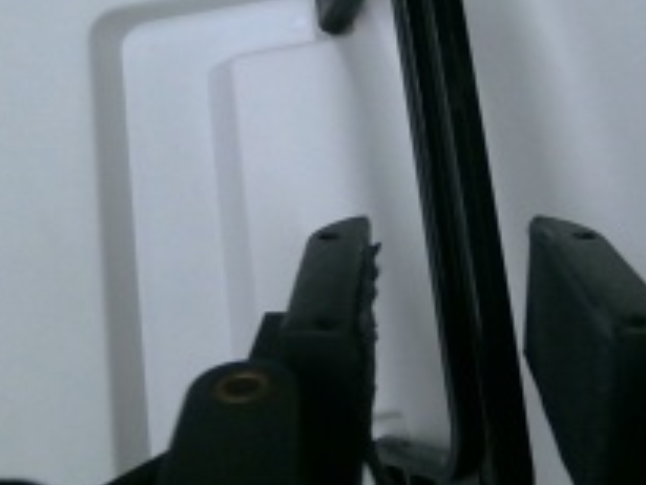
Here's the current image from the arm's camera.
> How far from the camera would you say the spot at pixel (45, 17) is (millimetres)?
about 191 millimetres
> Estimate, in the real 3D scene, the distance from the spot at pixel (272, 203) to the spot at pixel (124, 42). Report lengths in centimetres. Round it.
about 6 centimetres
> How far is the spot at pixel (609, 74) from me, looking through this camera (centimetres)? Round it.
about 15 centimetres
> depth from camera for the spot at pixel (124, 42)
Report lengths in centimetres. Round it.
about 19 centimetres
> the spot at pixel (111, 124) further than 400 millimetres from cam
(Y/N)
N
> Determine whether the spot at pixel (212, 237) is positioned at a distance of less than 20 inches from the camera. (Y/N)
Y
